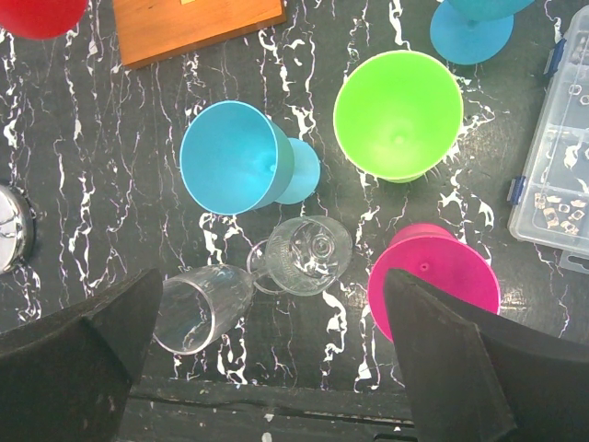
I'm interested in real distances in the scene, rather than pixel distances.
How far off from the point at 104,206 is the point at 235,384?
293mm

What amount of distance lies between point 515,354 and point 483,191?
373 mm

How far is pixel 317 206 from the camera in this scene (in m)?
0.45

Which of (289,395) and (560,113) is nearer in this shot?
(560,113)

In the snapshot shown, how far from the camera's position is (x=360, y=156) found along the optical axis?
0.907 ft

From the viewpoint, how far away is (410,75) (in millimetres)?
267

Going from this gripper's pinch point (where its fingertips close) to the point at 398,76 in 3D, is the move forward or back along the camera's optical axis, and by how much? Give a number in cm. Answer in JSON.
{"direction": "forward", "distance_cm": 12.1}

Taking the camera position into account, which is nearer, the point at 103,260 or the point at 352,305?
the point at 352,305

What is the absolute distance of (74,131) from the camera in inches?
21.20

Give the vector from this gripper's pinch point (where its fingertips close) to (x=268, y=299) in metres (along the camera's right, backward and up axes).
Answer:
(-0.017, -0.327, -0.075)

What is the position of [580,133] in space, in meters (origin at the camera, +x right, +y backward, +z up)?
(0.251, -0.359, 0.076)

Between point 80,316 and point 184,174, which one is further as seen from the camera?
point 184,174

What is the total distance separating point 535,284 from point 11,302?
0.70 metres

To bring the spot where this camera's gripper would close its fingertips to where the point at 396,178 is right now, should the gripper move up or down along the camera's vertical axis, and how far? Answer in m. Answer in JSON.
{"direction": "up", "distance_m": 0.047}

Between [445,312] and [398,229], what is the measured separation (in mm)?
342

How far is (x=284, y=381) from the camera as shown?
477 millimetres

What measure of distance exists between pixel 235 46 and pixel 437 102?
0.29 m

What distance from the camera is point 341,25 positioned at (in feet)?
1.43

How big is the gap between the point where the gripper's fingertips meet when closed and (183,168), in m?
0.19

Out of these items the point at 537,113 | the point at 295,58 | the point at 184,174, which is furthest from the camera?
the point at 295,58

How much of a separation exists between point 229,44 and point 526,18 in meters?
0.31

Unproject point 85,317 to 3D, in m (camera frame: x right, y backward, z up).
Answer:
(-0.050, -0.092, -0.023)

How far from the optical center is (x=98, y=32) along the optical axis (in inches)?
20.45

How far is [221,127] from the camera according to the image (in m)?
0.33

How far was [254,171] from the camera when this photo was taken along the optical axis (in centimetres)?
39.7

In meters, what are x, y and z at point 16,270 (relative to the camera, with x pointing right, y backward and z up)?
(-0.424, -0.583, -0.075)

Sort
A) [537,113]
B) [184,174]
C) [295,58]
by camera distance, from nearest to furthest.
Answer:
1. [184,174]
2. [537,113]
3. [295,58]
